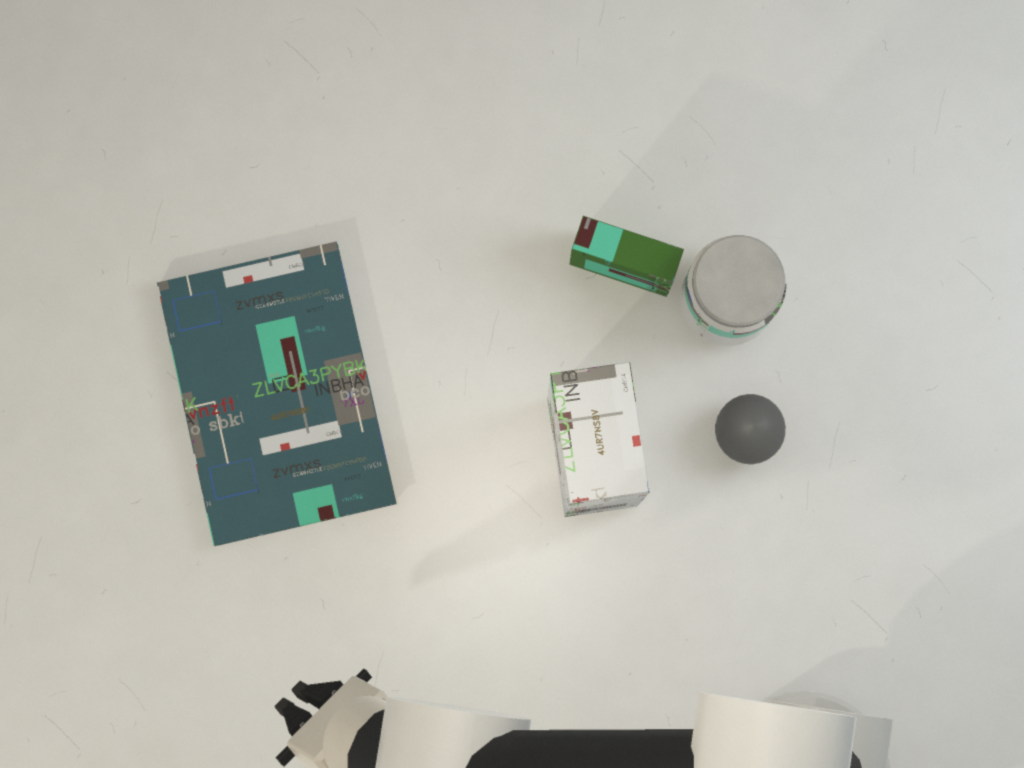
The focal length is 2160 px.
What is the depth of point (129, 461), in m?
1.771
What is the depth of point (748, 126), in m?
1.803
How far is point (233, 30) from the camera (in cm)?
181.4
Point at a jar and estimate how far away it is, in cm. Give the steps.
Position in the image: (733, 290)
Opposite edges: (691, 265), (774, 315)
Size in pixels = √((774 − 691)² + (315 − 265)²) = 97 px
True size ≈ 7.6 cm
Depth = focal length × true size ÷ size in pixels = 2160 × 7.6 ÷ 97 = 169.2 cm
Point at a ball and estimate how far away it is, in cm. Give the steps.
Position in the image: (750, 429)
Opposite edges: (715, 429), (785, 429)
Size in pixels = 785 − 715 = 70 px
True size ≈ 5.6 cm
Depth = focal length × true size ÷ size in pixels = 2160 × 5.6 ÷ 70 = 172.8 cm
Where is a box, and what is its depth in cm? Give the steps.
Position in the image: (625, 256)
Opposite edges: (575, 239), (675, 272)
Size in pixels = √((675 − 575)² + (272 − 239)²) = 105 px
True size ≈ 8.3 cm
Depth = focal length × true size ÷ size in pixels = 2160 × 8.3 ÷ 105 = 170.7 cm
